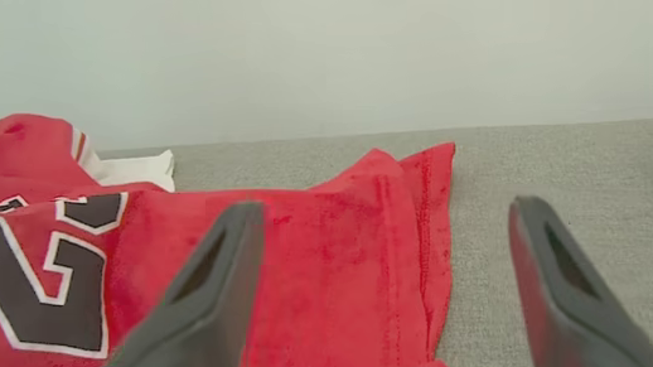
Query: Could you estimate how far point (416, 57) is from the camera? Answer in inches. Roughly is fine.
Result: Around 23 inches
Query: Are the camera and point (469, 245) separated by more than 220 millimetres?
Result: Yes
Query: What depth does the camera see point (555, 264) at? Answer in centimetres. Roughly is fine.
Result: Around 9 centimetres
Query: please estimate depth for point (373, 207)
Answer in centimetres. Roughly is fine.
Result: Around 30 centimetres
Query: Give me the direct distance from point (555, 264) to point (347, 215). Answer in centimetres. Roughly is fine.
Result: Around 20 centimetres
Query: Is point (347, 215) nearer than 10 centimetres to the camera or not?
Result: No
